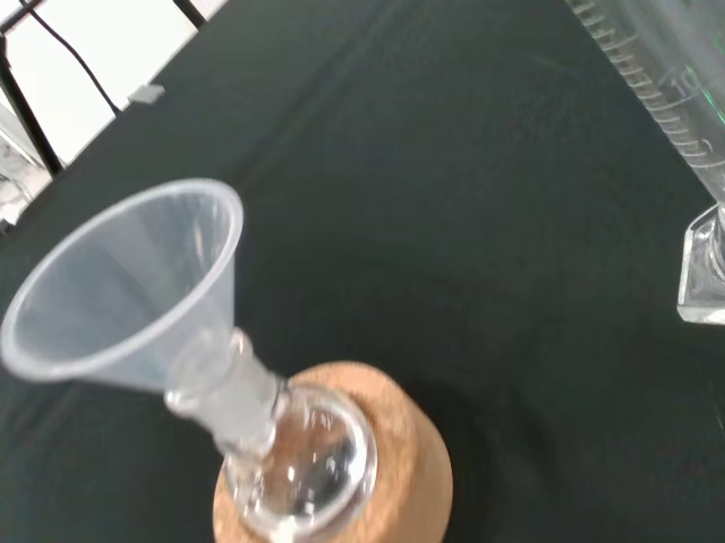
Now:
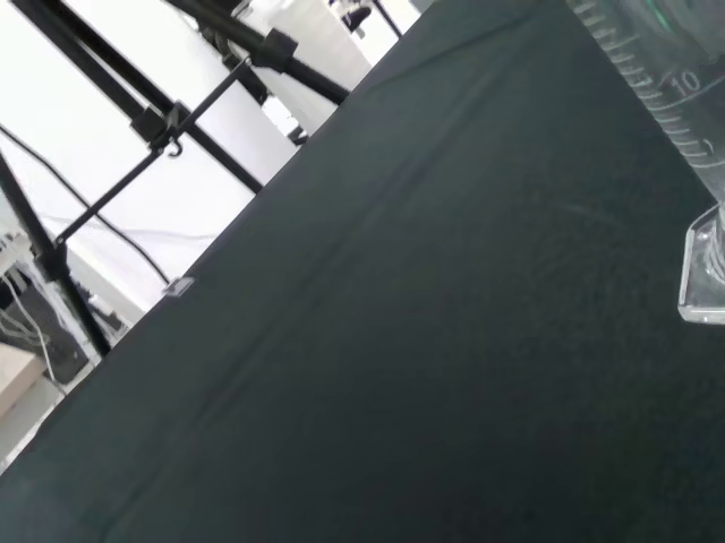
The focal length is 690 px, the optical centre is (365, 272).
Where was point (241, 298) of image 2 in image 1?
[230, 109]
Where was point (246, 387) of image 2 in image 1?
[258, 183]
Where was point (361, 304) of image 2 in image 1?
[362, 124]
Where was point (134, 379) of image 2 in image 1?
[124, 173]
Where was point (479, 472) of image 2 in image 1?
[478, 239]
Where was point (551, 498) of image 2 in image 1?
[530, 252]
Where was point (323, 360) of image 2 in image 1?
[333, 165]
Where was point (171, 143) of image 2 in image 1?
out of view
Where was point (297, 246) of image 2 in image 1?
[281, 67]
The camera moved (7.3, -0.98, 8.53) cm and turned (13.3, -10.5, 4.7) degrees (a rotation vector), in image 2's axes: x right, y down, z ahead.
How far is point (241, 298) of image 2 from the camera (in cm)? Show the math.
Same point in image 1: (230, 109)
Lens distortion: small
With the camera's turn undone = (230, 109) rotated by (-13.3, 10.5, -4.7) degrees = (354, 280)
Shift in x = 354 − 241 = 113 px
Pixels from centre = 354 − 365 = -11 px
Depth = (focal length × move right − pixels from centre × move ahead) / shift = (690 × 7.3 − (-11) × 8.53) / 113 = (5037 − (-93.83)) / 113 = 5130.83 / 113 = 45.4 cm
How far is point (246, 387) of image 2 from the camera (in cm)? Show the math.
Same point in image 1: (258, 183)
Lens distortion: small
With the camera's turn undone = (258, 183) rotated by (-13.3, 10.5, -4.7) degrees = (386, 348)
Shift in x = 386 − 246 = 140 px
Pixels from centre = 386 − 365 = 21 px
Depth = (focal length × move right − pixels from centre × move ahead) / shift = (690 × 7.3 − 21 × 8.53) / 140 = (5037 − 179.13) / 140 = 4857.87 / 140 = 34.7 cm
